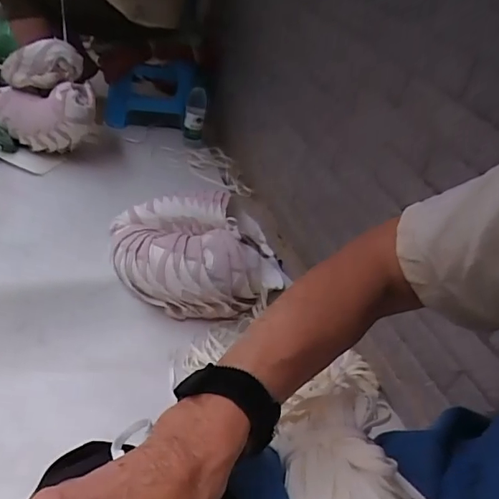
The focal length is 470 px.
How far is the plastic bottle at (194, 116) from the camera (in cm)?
154.7
